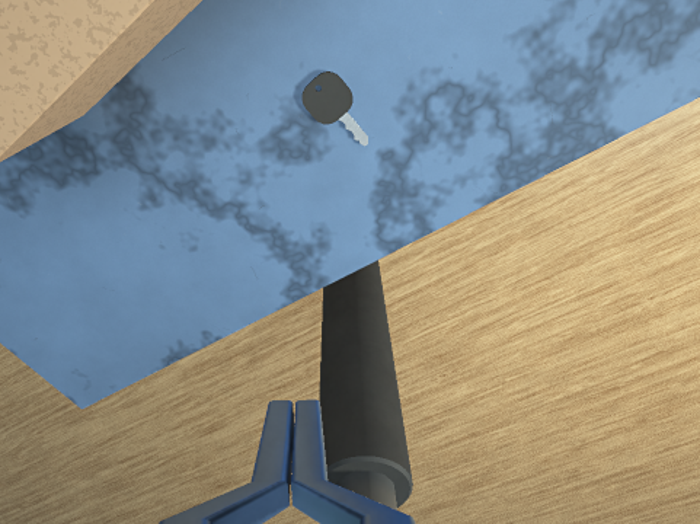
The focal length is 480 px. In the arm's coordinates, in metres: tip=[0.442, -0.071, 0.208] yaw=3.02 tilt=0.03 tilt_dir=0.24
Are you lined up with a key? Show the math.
Key: at (332, 104)
Going straight down, the gripper lands at: (316, 171)
Error right in the picture ≈ 0.011 m
Error up in the picture ≈ 0.043 m
Picture right, in the arm's axes = (cos(yaw), sin(yaw)) = (cos(3.02), sin(3.02)) = (-0.993, 0.121)
Picture up, in the arm's axes = (-sin(yaw), cos(yaw)) = (-0.121, -0.993)
Move = error right × picture right + error up × picture up = 0.011 × (-0.993, 0.121) + 0.043 × (-0.121, -0.993) = (-0.016, -0.041) m
Target = tip + move = (0.442, -0.071) + (-0.016, -0.041) = (0.426, -0.112) m
Distance to move = √((-0.016)² + (-0.041)²) = 0.044 m
Lined up (within 0.02 m)? 0.044 ≥ 0.02, so no
